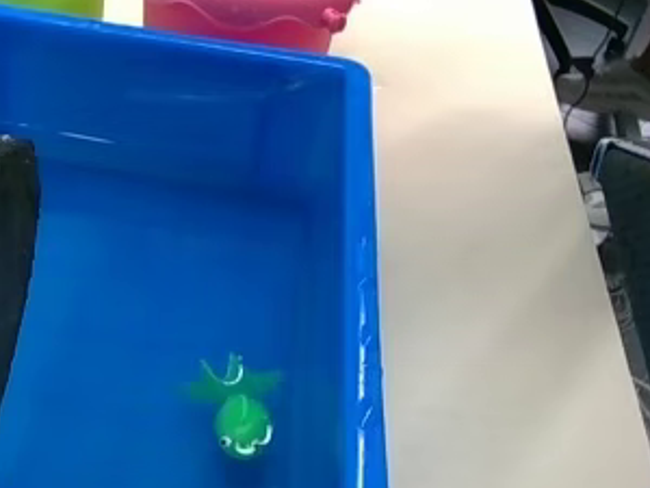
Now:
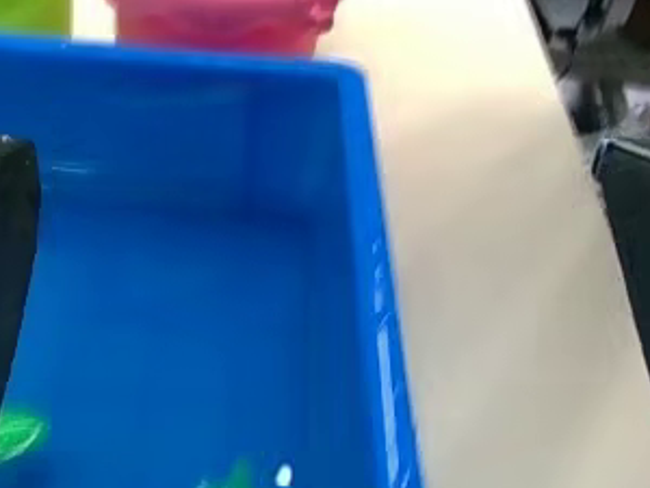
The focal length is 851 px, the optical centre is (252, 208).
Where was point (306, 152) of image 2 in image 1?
[310, 141]
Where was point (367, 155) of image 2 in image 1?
[363, 142]
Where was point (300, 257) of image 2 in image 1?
[297, 236]
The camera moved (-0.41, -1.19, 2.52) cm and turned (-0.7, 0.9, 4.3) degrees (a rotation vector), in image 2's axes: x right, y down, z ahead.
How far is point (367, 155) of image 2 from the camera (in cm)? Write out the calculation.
Match in image 1: (363, 142)
Lens distortion: small
With the camera's turn undone = (363, 142) rotated by (0.7, -0.9, -4.3) degrees = (344, 124)
Shift in y = 124 - 155 = -31 px
Pixels from centre = 124 - 208 = -84 px
Depth = (focal length · move down - pixels from centre · move ahead) / shift = (851 · (-1.19) - (-84) · 2.52) / (-31) = (-1012.69 - (-211.68)) / (-31) = -801.01 / (-31) = 25.8 cm
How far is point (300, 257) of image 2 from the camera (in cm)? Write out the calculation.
Match in image 1: (297, 236)
Lens distortion: small
With the camera's turn undone = (297, 236) rotated by (0.7, -0.9, -4.3) degrees = (285, 223)
Shift in y = 223 - 257 = -34 px
Pixels from centre = 223 - 208 = 15 px
Depth = (focal length · move down - pixels from centre · move ahead) / shift = (851 · (-1.19) - 15 · 2.52) / (-34) = (-1012.69 - 37.8) / (-34) = -1050.49 / (-34) = 30.9 cm
